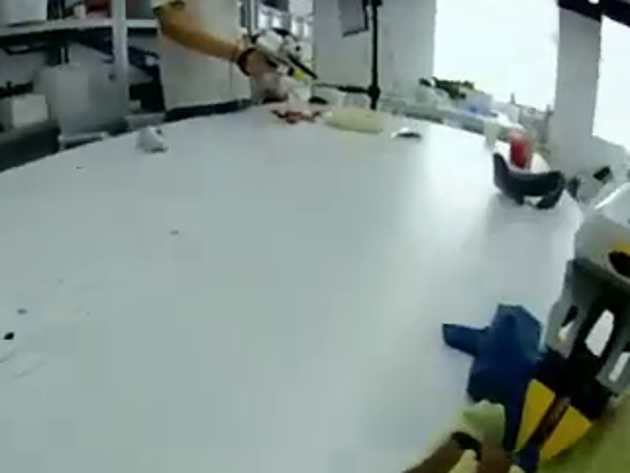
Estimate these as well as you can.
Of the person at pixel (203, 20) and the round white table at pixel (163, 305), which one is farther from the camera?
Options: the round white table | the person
the person
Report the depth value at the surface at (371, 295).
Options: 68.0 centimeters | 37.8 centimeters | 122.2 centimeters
37.8 centimeters
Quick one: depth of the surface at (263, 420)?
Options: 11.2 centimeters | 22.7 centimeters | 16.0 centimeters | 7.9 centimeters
22.7 centimeters
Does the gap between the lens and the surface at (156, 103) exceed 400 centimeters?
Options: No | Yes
No
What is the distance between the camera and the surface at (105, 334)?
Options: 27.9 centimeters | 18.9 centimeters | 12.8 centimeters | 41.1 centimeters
27.9 centimeters
